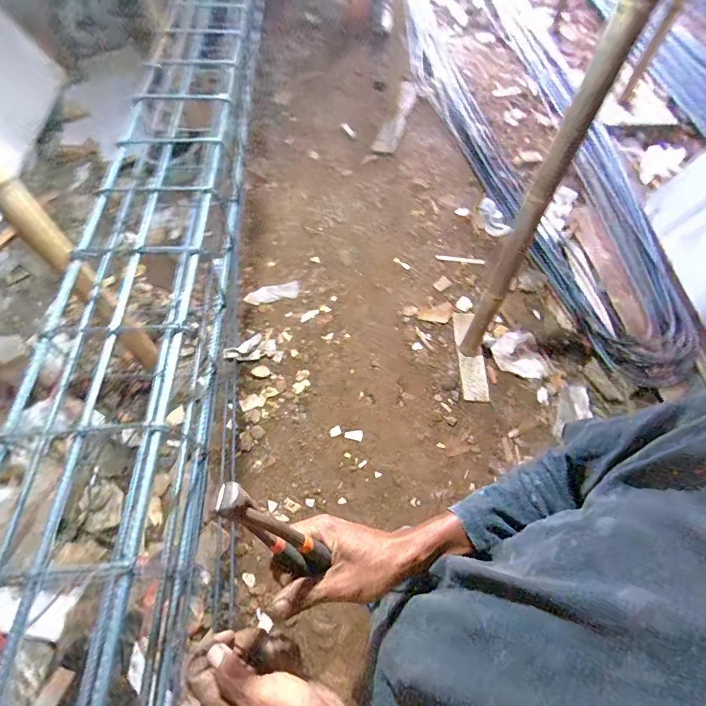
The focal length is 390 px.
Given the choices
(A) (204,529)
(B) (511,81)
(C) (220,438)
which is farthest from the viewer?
(B) (511,81)

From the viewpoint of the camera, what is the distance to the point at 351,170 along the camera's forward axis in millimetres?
1930

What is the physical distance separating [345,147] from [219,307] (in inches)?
41.55

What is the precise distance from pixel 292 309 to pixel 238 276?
27.9cm

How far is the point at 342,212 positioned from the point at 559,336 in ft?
3.52

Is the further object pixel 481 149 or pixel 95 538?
pixel 481 149

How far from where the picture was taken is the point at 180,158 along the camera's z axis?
852 mm

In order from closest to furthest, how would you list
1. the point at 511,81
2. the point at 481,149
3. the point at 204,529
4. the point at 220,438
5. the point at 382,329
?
the point at 204,529, the point at 220,438, the point at 382,329, the point at 481,149, the point at 511,81

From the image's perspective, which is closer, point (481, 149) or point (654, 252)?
point (654, 252)

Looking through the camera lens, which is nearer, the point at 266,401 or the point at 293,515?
the point at 293,515

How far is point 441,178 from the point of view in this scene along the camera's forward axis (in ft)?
6.00

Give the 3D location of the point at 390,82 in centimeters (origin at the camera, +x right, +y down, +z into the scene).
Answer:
(19.8, -144.5, 209.5)

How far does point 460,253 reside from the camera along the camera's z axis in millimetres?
1708

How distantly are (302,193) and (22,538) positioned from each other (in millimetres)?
1657

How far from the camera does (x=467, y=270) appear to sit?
1.67m

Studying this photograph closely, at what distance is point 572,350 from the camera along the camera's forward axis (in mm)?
1498

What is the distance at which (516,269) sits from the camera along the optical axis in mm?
1572

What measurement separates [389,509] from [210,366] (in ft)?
2.73

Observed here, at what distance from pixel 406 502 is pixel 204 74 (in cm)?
132.3

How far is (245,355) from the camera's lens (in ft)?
5.00

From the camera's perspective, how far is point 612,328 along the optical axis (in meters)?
1.41

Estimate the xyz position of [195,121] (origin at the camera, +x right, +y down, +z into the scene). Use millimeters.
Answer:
(-364, -533, 902)

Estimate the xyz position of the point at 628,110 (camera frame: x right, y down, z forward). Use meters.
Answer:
(1.386, -1.224, 1.986)
